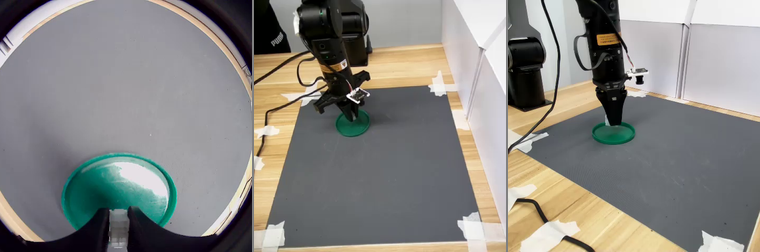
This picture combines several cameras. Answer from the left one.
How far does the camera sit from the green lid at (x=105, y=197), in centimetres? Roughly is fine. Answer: Approximately 9 centimetres.
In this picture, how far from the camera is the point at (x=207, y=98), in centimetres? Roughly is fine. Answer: 11 centimetres from the camera.
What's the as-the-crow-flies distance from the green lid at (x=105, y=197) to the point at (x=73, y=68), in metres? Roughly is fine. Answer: Roughly 0.10 metres.
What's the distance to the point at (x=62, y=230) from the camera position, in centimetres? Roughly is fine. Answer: Around 9 centimetres.
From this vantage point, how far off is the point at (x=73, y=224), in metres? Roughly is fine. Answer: I'd estimate 0.08 metres.
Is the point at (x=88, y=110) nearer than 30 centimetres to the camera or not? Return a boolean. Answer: True
